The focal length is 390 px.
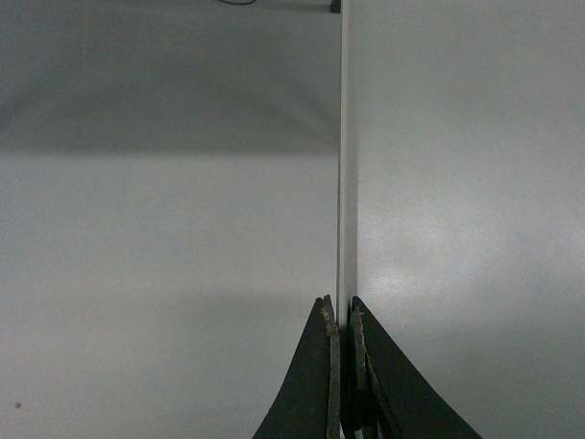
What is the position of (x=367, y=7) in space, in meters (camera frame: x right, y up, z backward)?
(0.024, 0.068, -0.124)

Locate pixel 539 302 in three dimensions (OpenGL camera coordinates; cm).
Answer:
(6.9, -2.3, -10.7)

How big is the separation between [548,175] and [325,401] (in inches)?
3.90

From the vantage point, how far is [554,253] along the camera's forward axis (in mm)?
110

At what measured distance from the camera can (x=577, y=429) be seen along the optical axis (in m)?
0.103

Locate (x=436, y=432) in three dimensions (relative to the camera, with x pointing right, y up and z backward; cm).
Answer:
(2.3, -3.4, -6.0)

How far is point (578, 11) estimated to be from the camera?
0.438 feet

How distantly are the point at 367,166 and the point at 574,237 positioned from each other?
6.5cm

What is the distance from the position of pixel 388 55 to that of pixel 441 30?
0.074ft

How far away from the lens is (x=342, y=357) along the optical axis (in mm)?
91

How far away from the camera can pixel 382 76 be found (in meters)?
0.121

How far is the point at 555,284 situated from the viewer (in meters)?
0.108

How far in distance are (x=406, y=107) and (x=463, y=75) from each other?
2.4 centimetres

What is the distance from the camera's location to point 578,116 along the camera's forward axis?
127mm

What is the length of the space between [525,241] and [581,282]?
2.0 cm

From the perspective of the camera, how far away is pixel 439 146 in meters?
0.119

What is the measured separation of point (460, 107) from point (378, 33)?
3.5 centimetres

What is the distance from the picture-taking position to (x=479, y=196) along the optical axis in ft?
0.383
